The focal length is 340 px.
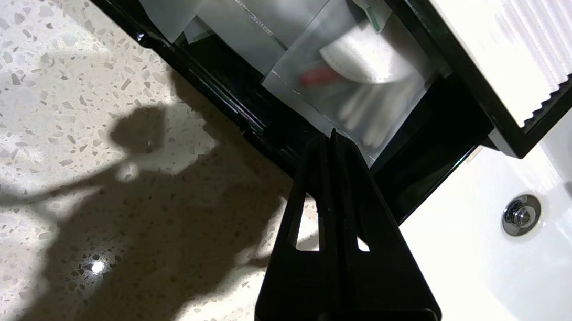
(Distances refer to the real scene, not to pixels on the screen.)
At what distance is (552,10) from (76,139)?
0.694 feet

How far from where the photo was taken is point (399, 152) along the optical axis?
174mm

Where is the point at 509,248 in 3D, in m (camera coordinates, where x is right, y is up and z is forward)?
(0.288, -0.114, 0.425)

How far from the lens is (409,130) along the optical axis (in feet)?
0.564

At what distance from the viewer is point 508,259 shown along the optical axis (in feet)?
1.403

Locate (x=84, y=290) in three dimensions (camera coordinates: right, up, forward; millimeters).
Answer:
(-108, -70, 187)

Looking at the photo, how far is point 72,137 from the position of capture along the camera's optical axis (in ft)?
0.546

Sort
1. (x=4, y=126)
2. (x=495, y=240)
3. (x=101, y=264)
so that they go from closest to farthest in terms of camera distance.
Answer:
(x=4, y=126) < (x=101, y=264) < (x=495, y=240)

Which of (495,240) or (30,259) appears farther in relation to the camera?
(495,240)

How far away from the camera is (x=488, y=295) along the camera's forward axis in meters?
0.434

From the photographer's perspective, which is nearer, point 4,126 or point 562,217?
point 4,126

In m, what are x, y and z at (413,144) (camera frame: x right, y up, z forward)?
(0.064, 0.008, 0.170)

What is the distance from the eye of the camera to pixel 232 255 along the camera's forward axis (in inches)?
7.82

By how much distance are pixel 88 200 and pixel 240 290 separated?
0.097m

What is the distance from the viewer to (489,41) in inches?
4.82

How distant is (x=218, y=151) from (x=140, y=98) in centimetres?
4.5

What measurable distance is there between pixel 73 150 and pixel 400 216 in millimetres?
158

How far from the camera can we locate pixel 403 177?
164 millimetres

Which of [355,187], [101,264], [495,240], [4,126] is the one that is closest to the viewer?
[355,187]

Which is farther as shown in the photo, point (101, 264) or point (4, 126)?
point (101, 264)

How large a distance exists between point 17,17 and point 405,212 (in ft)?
0.617

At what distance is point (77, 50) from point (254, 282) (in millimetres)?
152

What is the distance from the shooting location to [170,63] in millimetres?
156
